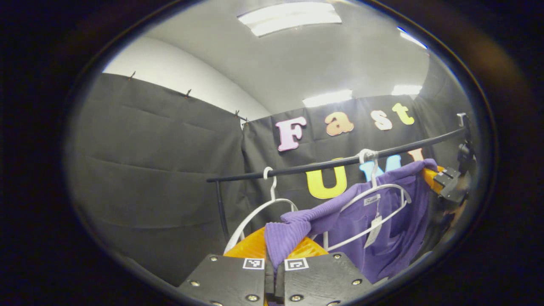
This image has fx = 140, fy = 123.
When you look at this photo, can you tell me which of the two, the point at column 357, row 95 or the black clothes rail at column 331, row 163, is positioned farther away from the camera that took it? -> point at column 357, row 95
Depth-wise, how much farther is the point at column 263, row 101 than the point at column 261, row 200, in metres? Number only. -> 1.58
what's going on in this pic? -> A gripper with orange fingers is at a purple garment near white hangers on a black rail, with colorful letters on the dark wall behind.
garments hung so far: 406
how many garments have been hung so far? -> 406 garments
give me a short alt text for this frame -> Fisheye view of a gripper holding part of a purple garment by a clothes rail.
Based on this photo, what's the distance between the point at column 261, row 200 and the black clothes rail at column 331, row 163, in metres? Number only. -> 0.89
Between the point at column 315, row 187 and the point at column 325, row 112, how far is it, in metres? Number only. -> 0.73
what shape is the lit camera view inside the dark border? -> Roughly round, like a fisheye circle
